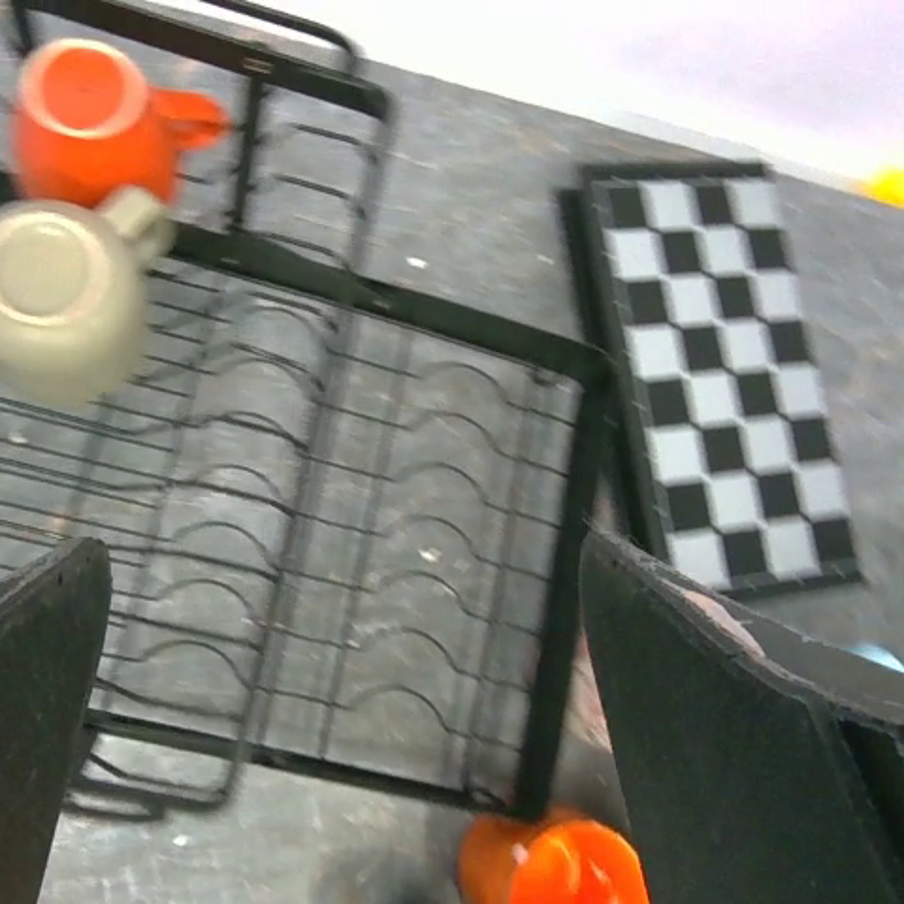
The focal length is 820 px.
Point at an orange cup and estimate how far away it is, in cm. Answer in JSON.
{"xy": [102, 130], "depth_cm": 27.8}
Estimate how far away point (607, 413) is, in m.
0.505
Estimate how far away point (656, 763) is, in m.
0.113
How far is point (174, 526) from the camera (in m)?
0.486
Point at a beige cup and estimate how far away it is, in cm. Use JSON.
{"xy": [53, 258], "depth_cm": 26.6}
